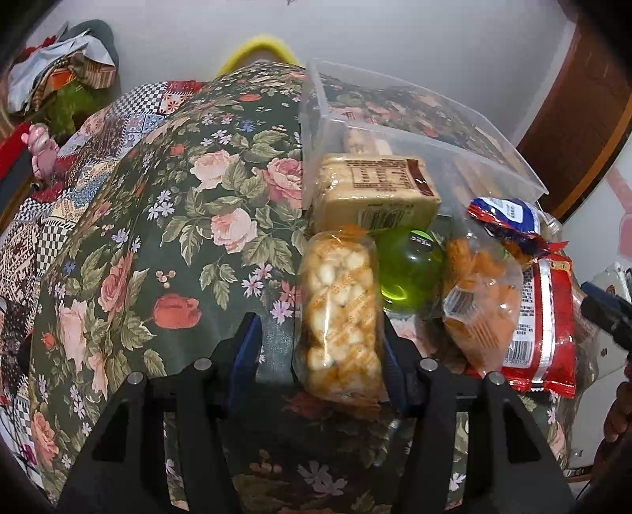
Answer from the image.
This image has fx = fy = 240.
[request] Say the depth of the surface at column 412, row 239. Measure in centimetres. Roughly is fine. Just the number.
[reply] 13
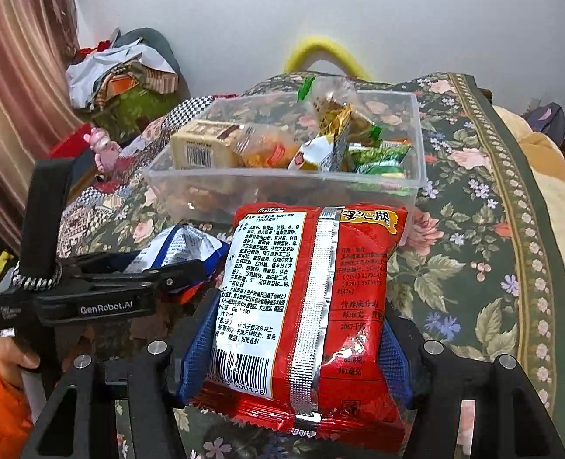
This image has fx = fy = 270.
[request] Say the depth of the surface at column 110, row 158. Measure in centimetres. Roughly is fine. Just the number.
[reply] 92
